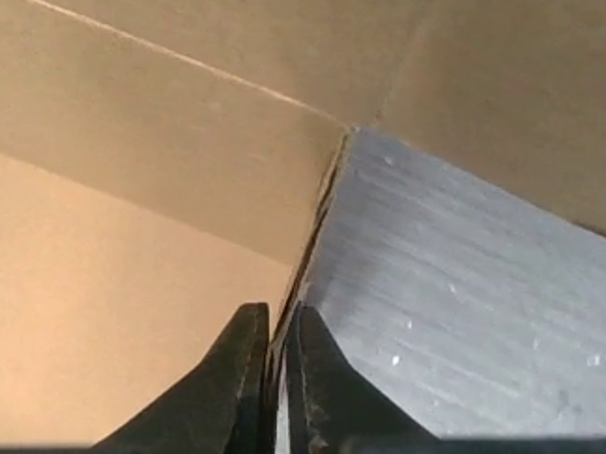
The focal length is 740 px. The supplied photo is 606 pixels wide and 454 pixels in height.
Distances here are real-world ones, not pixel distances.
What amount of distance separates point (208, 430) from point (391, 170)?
0.863ft

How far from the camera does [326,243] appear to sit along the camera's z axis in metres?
0.340

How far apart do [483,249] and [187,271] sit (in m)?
0.156

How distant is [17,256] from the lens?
235 mm

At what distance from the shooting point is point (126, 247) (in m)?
0.229

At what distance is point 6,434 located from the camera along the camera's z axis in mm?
234

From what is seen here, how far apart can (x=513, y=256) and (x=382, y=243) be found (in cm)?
5.8

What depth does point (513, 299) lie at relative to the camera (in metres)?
0.331

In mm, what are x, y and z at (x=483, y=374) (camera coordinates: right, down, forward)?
(81, 66, 332)

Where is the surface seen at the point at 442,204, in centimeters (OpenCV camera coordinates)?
(6.3, -1.0, 33.4)

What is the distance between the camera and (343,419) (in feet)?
0.284

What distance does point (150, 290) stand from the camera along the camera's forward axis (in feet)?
0.759

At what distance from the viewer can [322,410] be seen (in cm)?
8.9

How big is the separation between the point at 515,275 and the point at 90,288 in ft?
0.622

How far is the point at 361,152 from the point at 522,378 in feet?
0.408

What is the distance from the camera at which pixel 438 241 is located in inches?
13.17

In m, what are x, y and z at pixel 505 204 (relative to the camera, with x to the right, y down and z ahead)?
(0.091, -0.010, 0.331)

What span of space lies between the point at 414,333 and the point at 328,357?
233 millimetres
